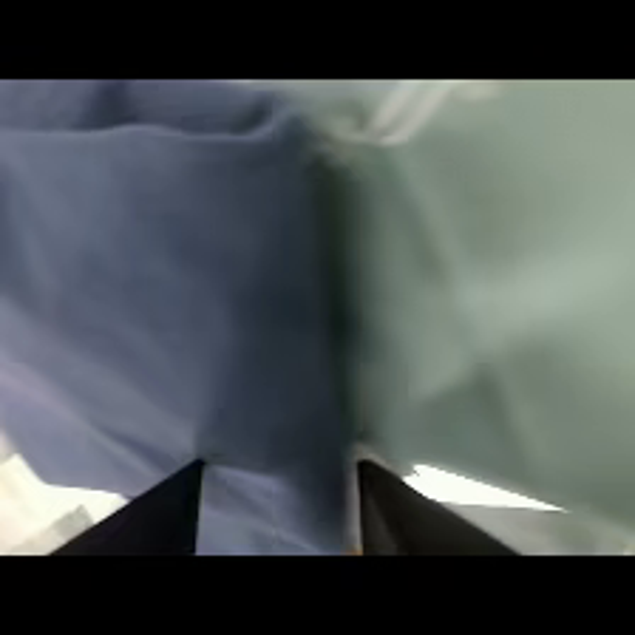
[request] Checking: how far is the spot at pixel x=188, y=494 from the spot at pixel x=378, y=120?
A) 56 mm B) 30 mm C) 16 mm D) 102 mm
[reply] D
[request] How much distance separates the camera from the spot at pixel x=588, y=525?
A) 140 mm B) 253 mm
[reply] A
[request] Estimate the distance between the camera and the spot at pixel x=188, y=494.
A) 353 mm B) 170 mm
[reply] B
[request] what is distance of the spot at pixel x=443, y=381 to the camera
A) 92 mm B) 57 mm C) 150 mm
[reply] C
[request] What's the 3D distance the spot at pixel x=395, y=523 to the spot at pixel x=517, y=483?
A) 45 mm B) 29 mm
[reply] B
